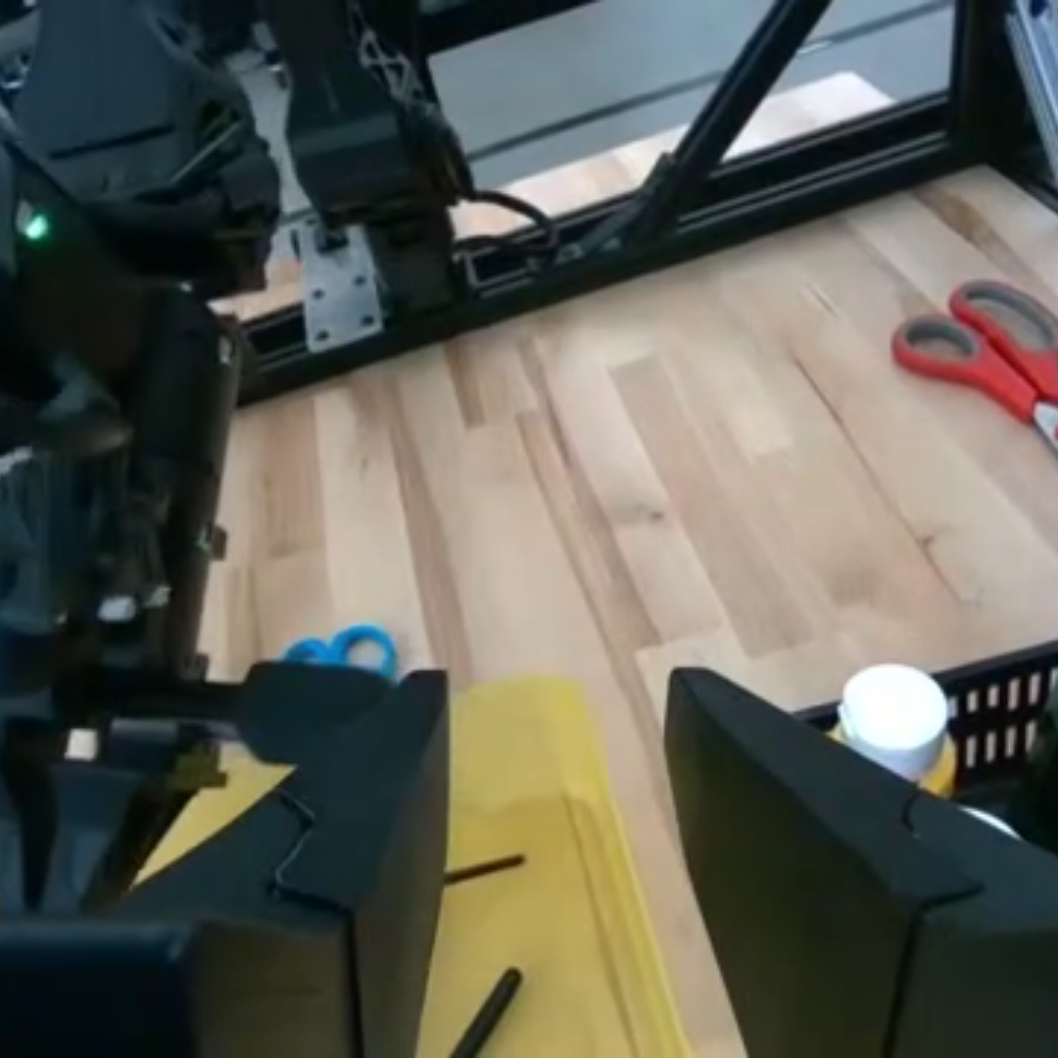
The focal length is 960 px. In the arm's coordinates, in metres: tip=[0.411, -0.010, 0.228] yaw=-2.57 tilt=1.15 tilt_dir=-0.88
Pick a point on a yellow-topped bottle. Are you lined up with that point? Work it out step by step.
Yellow-topped bottle: pixel (894, 706)
Going straight down, the gripper lands: below the image
Gap right in the image ≈ 0.066 m
Gap up in the image ≈ 0.085 m
Image right, in the arm's axes = (cos(yaw), sin(yaw)) = (cos(-2.57), sin(-2.57)) = (-0.841, -0.541)
Image up, in the arm's axes = (-sin(yaw), cos(yaw)) = (0.541, -0.841)
Move = gap right × image right + gap up × image up = 0.066 × (-0.841, -0.541) + 0.085 × (0.541, -0.841) = (-0.010, -0.107) m
Goal = tip + move = (0.411, -0.010) + (-0.010, -0.107) = (0.401, -0.117) m
Distance to move = √((-0.010)² + (-0.107)²) = 0.107 m
Lined up (within 0.02 m)? 0.107 ≥ 0.02, so no
